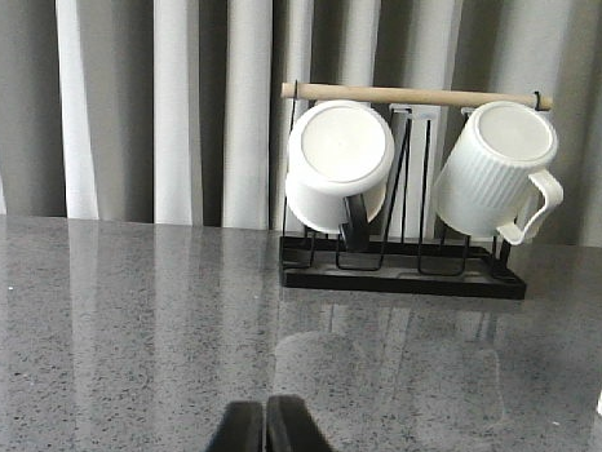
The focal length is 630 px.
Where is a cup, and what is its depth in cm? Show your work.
Position in the image: (504, 149)
Opposite edges: (475, 235), (538, 114)
Size in pixels = √((538 − 475)² + (235 − 114)²) = 136 px
Physical size ≈ 11.3 cm
Distance = focal length × physical size / size in pixels = 630 × 11.3 / 136 = 52.3 cm
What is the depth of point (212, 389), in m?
0.397
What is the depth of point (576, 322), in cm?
54.6
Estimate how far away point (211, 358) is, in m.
0.439
